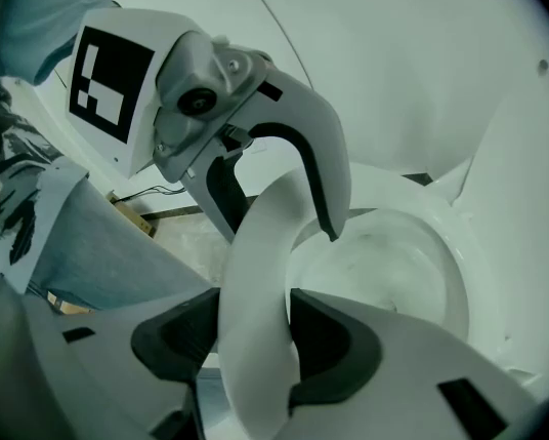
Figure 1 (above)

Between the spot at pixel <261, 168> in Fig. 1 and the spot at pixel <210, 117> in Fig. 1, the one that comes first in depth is the spot at pixel <210, 117> in Fig. 1.
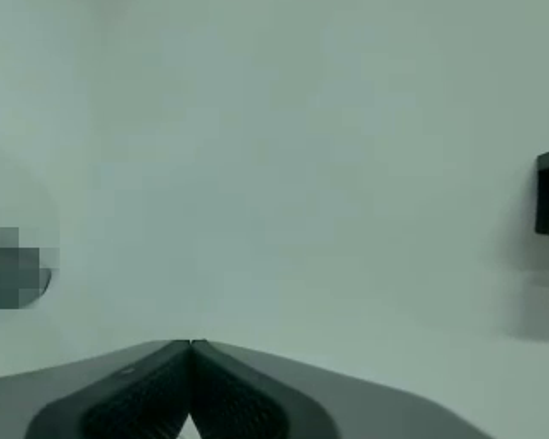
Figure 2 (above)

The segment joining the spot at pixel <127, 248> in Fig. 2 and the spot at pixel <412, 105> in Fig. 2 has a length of 28.3 inches.
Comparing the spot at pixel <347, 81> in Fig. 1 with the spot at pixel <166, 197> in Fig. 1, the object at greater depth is the spot at pixel <166, 197> in Fig. 1.
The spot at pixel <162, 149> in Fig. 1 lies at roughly 3.1 inches from the camera.
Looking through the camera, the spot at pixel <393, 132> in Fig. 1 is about 23.5 inches away.
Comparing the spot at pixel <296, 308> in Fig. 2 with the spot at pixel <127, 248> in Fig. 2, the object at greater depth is the spot at pixel <127, 248> in Fig. 2.
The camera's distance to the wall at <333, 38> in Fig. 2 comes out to 15.8 inches.
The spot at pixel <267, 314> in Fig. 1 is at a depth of 3.3 inches.
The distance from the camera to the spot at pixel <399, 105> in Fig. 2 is 14.7 inches.
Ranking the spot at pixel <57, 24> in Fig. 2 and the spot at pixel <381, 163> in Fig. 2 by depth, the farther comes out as the spot at pixel <57, 24> in Fig. 2.
